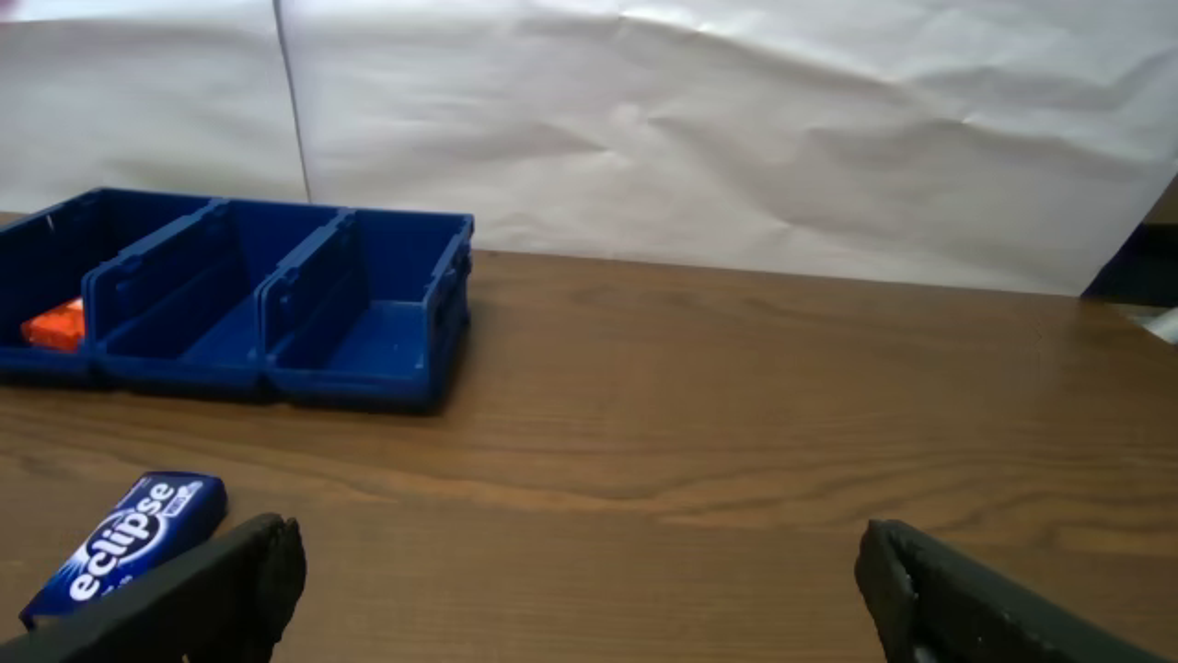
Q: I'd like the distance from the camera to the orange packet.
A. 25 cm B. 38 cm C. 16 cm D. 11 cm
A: B.
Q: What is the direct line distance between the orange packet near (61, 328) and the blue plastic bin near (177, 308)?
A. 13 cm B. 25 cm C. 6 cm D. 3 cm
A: C.
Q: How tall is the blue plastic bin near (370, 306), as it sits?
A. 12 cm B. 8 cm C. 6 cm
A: B.
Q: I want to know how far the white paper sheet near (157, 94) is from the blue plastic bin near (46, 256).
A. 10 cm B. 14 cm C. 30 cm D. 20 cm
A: D.
